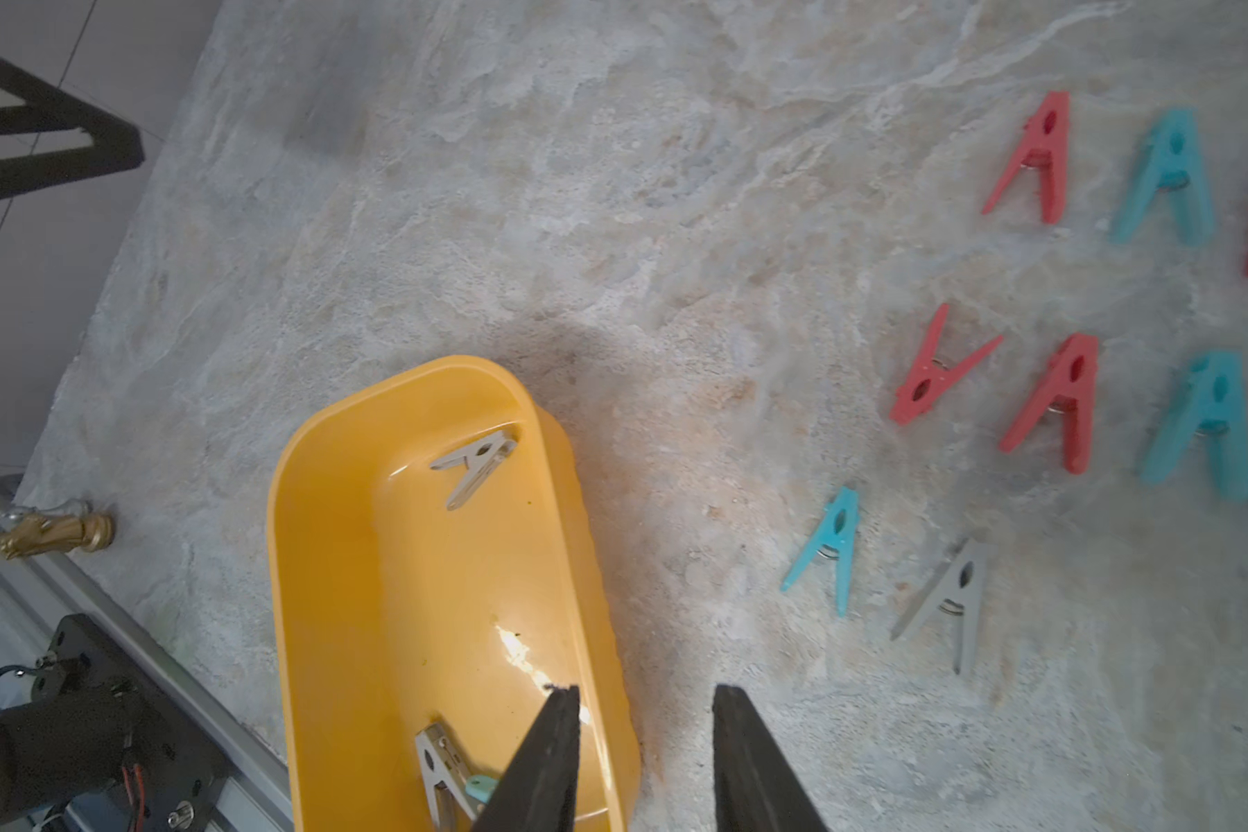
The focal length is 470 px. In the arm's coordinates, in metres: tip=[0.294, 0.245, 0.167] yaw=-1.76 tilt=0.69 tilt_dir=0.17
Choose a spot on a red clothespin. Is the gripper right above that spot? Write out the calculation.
Red clothespin: pixel (1065, 391)
Where the gripper would land: (733, 599)
Error right in the picture ≈ 0.145 m
Error up in the picture ≈ 0.088 m
Picture right, in the arm's axes = (cos(yaw), sin(yaw)) = (cos(-1.76), sin(-1.76)) = (-0.188, -0.982)
Picture up, in the arm's axes = (-sin(yaw), cos(yaw)) = (0.982, -0.188)
Move = error right * picture right + error up * picture up = 0.145 * (-0.188, -0.982) + 0.088 * (0.982, -0.188) = (0.059, -0.159) m
New position = tip + move = (0.294, 0.245) + (0.059, -0.159) = (0.353, 0.086) m
Distance to move = sqrt(0.059^2 + (-0.159)^2) = 0.170 m
Lined up (within 0.02 m)? 0.170 >= 0.02, so no
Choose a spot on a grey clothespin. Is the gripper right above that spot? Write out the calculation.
Grey clothespin: pixel (954, 587)
Where the gripper would land: (733, 599)
Error right in the picture ≈ 0.098 m
Error up in the picture ≈ 0.010 m
Picture right, in the arm's axes = (cos(yaw), sin(yaw)) = (cos(-1.76), sin(-1.76)) = (-0.188, -0.982)
Picture up, in the arm's axes = (-sin(yaw), cos(yaw)) = (0.982, -0.188)
Move = error right * picture right + error up * picture up = 0.098 * (-0.188, -0.982) + 0.010 * (0.982, -0.188) = (-0.009, -0.098) m
New position = tip + move = (0.294, 0.245) + (-0.009, -0.098) = (0.285, 0.147) m
Distance to move = sqrt((-0.009)^2 + (-0.098)^2) = 0.098 m
Lined up (within 0.02 m)? 0.098 >= 0.02, so no
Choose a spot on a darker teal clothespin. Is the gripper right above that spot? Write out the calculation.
Darker teal clothespin: pixel (834, 539)
Where the gripper would land: (733, 599)
Error right in the picture ≈ 0.049 m
Error up in the picture ≈ 0.029 m
Picture right, in the arm's axes = (cos(yaw), sin(yaw)) = (cos(-1.76), sin(-1.76)) = (-0.188, -0.982)
Picture up, in the arm's axes = (-sin(yaw), cos(yaw)) = (0.982, -0.188)
Move = error right * picture right + error up * picture up = 0.049 * (-0.188, -0.982) + 0.029 * (0.982, -0.188) = (0.019, -0.054) m
New position = tip + move = (0.294, 0.245) + (0.019, -0.054) = (0.313, 0.191) m
Distance to move = sqrt(0.019^2 + (-0.054)^2) = 0.057 m
Lined up (within 0.02 m)? 0.057 >= 0.02, so no
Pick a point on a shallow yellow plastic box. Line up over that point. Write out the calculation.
Shallow yellow plastic box: pixel (437, 611)
Where the gripper would land: (733, 599)
Error right in the picture ≈ -0.176 m
Error up in the picture ≈ -0.013 m
Picture right, in the arm's axes = (cos(yaw), sin(yaw)) = (cos(-1.76), sin(-1.76)) = (-0.188, -0.982)
Picture up, in the arm's axes = (-sin(yaw), cos(yaw)) = (0.982, -0.188)
Move = error right * picture right + error up * picture up = -0.176 * (-0.188, -0.982) + (-0.013) * (0.982, -0.188) = (0.020, 0.175) m
New position = tip + move = (0.294, 0.245) + (0.020, 0.175) = (0.314, 0.420) m
Distance to move = sqrt(0.020^2 + 0.175^2) = 0.176 m
Lined up to begin with (within 0.02 m)? 0.176 >= 0.02, so no
